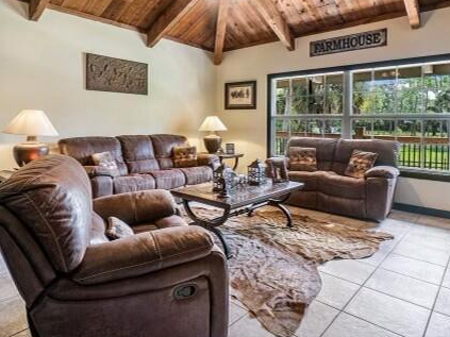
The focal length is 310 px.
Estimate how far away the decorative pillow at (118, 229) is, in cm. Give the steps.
Edges: (106, 232), (134, 232)
Physical size ~ 16.8 cm
Size in pixels = 134 - 106 = 28 px
Distance = focal length * physical size / size in pixels = 310 * 16.8 / 28 = 186.0 cm
